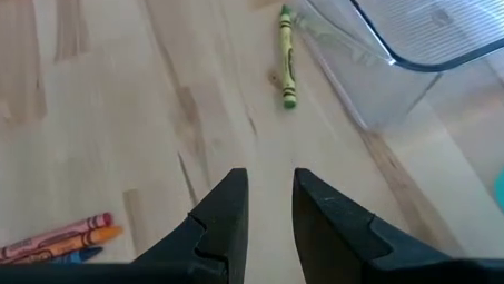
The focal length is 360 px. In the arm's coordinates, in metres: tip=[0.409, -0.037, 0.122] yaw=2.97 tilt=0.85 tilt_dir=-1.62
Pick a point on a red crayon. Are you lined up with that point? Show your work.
Red crayon: at (18, 248)
Spot straight below the gripper: (288, 253)
Gap right in the picture ≈ -0.170 m
Gap up in the picture ≈ 0.004 m
Picture right, in the arm's axes = (cos(yaw), sin(yaw)) = (cos(2.97), sin(2.97)) = (-0.985, 0.171)
Picture up, in the arm's axes = (-sin(yaw), cos(yaw)) = (-0.171, -0.985)
Move = gap right × picture right + gap up × picture up = -0.170 × (-0.985, 0.171) + 0.004 × (-0.171, -0.985) = (0.167, -0.033) m
New position = tip + move = (0.409, -0.037) + (0.167, -0.033) = (0.576, -0.070) m
Distance to move = √(0.167² + (-0.033)²) = 0.170 m
Lined up (within 0.02 m)? 0.170 ≥ 0.02, so no
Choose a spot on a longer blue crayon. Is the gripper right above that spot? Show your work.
Longer blue crayon: at (82, 253)
Spot straight below the gripper: (288, 253)
Gap right in the picture ≈ -0.127 m
Gap up in the picture ≈ 0.001 m
Picture right, in the arm's axes = (cos(yaw), sin(yaw)) = (cos(2.97), sin(2.97)) = (-0.985, 0.171)
Picture up, in the arm's axes = (-sin(yaw), cos(yaw)) = (-0.171, -0.985)
Move = gap right × picture right + gap up × picture up = -0.127 × (-0.985, 0.171) + 0.001 × (-0.171, -0.985) = (0.125, -0.023) m
New position = tip + move = (0.409, -0.037) + (0.125, -0.023) = (0.534, -0.060) m
Distance to move = √(0.125² + (-0.023)²) = 0.127 m
Lined up (within 0.02 m)? 0.127 ≥ 0.02, so no
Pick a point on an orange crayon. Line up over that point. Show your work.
Orange crayon: at (100, 235)
Spot straight below the gripper: (288, 253)
Gap right in the picture ≈ -0.117 m
Gap up in the picture ≈ 0.012 m
Picture right, in the arm's axes = (cos(yaw), sin(yaw)) = (cos(2.97), sin(2.97)) = (-0.985, 0.171)
Picture up, in the arm's axes = (-sin(yaw), cos(yaw)) = (-0.171, -0.985)
Move = gap right × picture right + gap up × picture up = -0.117 × (-0.985, 0.171) + 0.012 × (-0.171, -0.985) = (0.113, -0.032) m
New position = tip + move = (0.409, -0.037) + (0.113, -0.032) = (0.522, -0.069) m
Distance to move = √(0.113² + (-0.032)²) = 0.117 m
Already lined up (within 0.02 m)? 0.117 ≥ 0.02, so no
